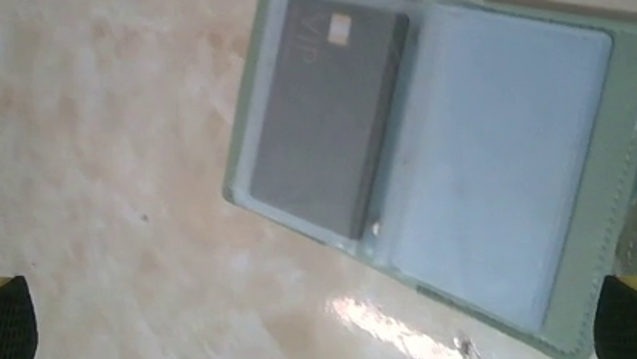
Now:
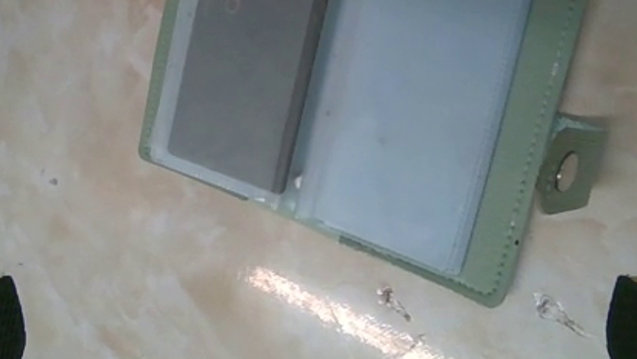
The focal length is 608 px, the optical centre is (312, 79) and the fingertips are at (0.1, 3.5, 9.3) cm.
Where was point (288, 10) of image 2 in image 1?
[364, 60]
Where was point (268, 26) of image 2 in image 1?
[345, 76]
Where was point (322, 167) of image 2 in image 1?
[399, 215]
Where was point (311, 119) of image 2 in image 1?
[388, 168]
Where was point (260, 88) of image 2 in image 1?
[337, 136]
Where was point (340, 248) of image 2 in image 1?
[418, 297]
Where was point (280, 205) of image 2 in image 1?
[358, 251]
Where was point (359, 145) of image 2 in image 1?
[436, 196]
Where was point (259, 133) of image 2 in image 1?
[336, 180]
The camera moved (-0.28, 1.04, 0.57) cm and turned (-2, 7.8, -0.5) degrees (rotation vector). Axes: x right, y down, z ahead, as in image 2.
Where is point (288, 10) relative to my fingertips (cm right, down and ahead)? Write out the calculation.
Same point in image 1: (364, 60)
Lens distortion: small
Corrected for the turn = (364, 60) rotated by (2, -7.8, 0.5) degrees = (281, 39)
Disparity in y = 39 - 10 = 29 px
Pixels from centre = 39 - 79 = -40 px
Depth = (focal length * move down - pixels from centre * move ahead) / disparity = (608 * 1.04 - (-40) * 0.57) / 29 = (632.32 - (-22.8)) / 29 = 655.12 / 29 = 22.6 cm
Right of the camera = (x - centre x) * depth / focal length = (288 - 312) * 22.6 / 608 = -0.9 cm
Down from the camera = (y - centre y) * depth / focal length = (10 - 79) * 22.6 / 608 = -2.6 cm
Offset = (right, down, depth) - fingertips = (-0.9, -2.6, 22.6) - (0.1, 3.5, 9.3) = (-1.0, -6.1, 13.3) cm
Is that point where the fingertips would close? no
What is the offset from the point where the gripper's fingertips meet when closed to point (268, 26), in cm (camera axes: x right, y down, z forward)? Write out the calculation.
Same point in image 1: (345, 76)
Lens distortion: small
Corrected for the turn = (345, 76) rotated by (2, -7.8, 0.5) degrees = (262, 55)
Disparity in y = 55 - 26 = 29 px
Pixels from centre = 55 - 79 = -24 px
Depth = (focal length * move down - pixels from centre * move ahead) / disparity = (608 * 1.04 - (-24) * 0.57) / 29 = (632.32 - (-13.68)) / 29 = 646 / 29 = 22.3 cm
Right of the camera = (x - centre x) * depth / focal length = (268 - 312) * 22.3 / 608 = -1.6 cm
Down from the camera = (y - centre y) * depth / focal length = (26 - 79) * 22.3 / 608 = -1.9 cm
Offset = (right, down, depth) - fingertips = (-1.6, -1.9, 22.3) - (0.1, 3.5, 9.3) = (-1.7, -5.4, 13.0) cm
Is that point where the fingertips would close? no
